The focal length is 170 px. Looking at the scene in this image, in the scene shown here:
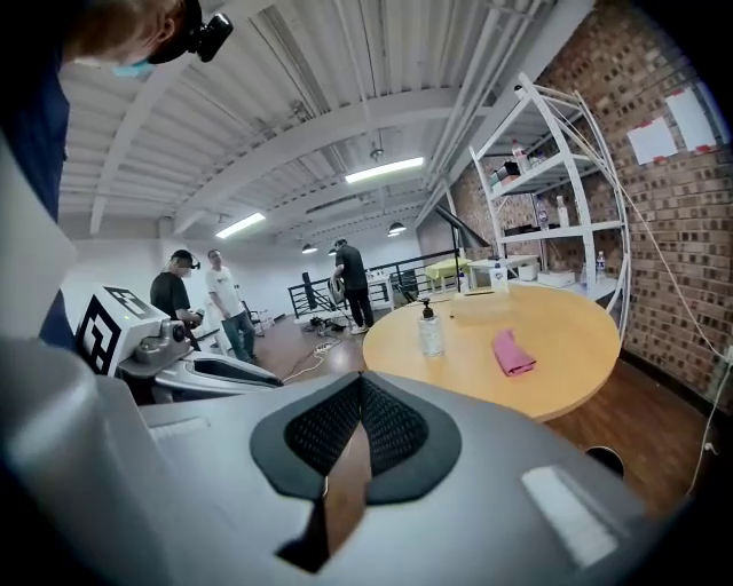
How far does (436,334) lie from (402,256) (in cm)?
488.6

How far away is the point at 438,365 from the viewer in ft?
1.310

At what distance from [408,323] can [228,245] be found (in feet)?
16.687

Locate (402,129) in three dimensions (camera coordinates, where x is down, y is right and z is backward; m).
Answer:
(-2.333, 0.562, -1.977)

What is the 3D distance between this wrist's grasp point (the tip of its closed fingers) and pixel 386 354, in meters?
0.453

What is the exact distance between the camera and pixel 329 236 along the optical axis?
5243mm

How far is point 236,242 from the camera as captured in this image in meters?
4.076

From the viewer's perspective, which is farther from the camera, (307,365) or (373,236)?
(373,236)

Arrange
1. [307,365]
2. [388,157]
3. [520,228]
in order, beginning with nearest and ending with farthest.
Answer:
[520,228]
[307,365]
[388,157]

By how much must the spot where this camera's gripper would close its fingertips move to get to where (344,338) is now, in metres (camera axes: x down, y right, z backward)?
(0.738, -0.314, -2.561)

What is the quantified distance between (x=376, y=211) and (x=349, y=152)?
2472 mm

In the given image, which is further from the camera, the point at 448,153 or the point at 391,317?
the point at 448,153

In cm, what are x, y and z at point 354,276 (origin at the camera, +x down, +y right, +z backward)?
(-17.8, -14.6, -253.2)

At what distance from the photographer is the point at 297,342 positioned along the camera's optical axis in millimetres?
2900

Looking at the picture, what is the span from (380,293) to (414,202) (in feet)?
9.101

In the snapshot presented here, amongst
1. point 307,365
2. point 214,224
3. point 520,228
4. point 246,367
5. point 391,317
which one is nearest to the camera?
point 246,367

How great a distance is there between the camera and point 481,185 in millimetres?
2085

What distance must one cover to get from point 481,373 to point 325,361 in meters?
2.023

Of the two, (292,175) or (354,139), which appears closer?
(354,139)

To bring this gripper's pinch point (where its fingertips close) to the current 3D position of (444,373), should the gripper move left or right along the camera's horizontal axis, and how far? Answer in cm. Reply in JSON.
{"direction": "right", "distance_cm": 19.8}

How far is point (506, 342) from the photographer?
1.027 feet

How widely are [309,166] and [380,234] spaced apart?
118.18 inches

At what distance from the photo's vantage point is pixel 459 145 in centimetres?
210.3

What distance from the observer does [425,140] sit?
225.7 centimetres

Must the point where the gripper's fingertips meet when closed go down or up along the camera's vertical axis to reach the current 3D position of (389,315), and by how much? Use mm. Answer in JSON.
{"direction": "down", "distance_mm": 90}

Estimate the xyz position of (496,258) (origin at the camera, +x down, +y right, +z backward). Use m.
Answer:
(-0.379, 1.647, -1.832)

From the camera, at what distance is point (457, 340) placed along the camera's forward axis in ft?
1.598
